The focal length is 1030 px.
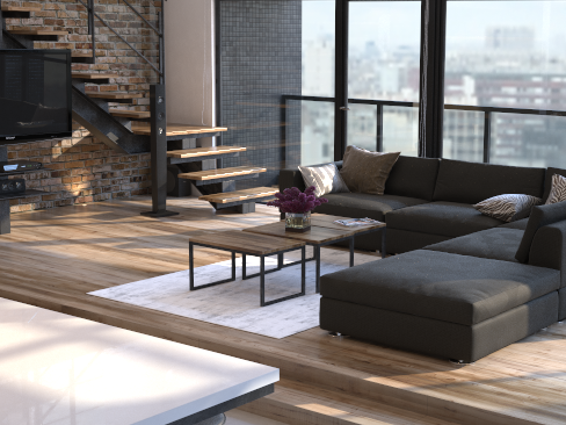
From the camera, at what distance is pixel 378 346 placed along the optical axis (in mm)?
5550

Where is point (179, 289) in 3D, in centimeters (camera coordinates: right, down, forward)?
(-67, 50, 684)

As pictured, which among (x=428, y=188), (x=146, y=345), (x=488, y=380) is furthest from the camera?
(x=428, y=188)

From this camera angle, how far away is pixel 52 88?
8825 mm

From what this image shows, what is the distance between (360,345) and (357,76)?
14.3 feet

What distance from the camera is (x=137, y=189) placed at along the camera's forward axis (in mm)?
10911

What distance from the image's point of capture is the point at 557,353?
5.38 meters

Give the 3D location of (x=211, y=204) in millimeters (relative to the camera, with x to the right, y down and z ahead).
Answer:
(-677, -73, 10032)

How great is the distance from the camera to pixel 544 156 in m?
8.30

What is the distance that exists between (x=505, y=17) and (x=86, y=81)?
381cm

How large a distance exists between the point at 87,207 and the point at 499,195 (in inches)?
171

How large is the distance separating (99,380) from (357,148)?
6115mm

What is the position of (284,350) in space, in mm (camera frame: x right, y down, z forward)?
(12, 732, 5514)

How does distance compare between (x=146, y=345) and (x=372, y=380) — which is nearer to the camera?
(x=146, y=345)

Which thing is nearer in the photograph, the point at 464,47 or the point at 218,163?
the point at 464,47

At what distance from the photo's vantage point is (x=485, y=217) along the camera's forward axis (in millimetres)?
7405

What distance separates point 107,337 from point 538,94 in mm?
5789

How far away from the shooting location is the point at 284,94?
1004 centimetres

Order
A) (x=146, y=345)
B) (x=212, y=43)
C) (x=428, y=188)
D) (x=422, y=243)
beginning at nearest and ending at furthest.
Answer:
(x=146, y=345) < (x=422, y=243) < (x=428, y=188) < (x=212, y=43)

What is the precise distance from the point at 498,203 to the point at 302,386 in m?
2.79

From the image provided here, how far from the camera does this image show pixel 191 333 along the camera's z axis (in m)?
5.84

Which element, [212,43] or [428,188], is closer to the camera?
[428,188]

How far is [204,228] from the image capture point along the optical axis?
29.8 feet
